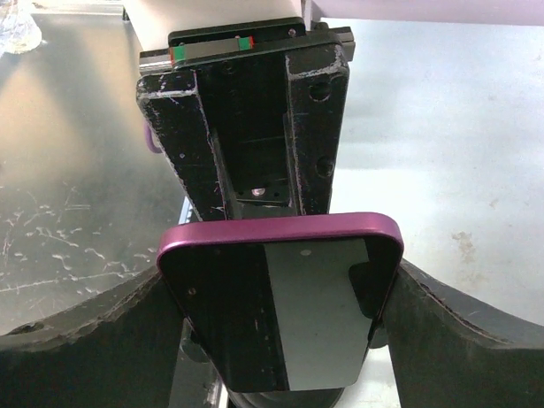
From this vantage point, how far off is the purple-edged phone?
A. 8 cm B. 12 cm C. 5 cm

B

